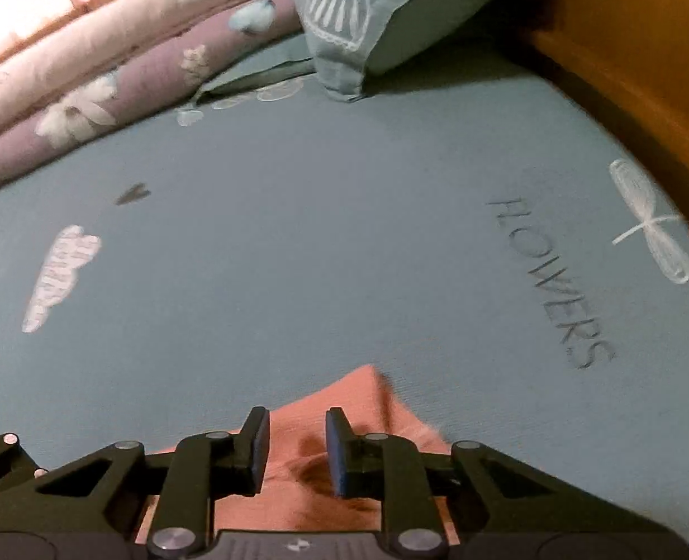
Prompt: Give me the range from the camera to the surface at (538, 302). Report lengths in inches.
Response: 7.1

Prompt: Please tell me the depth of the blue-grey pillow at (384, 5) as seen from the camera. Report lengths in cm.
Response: 31.9

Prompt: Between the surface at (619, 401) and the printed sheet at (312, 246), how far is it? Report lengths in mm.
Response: 176

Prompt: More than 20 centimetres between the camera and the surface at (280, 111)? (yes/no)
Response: Yes

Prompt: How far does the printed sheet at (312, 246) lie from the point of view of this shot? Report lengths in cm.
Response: 23.5

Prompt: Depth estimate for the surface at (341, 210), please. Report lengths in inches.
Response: 9.9

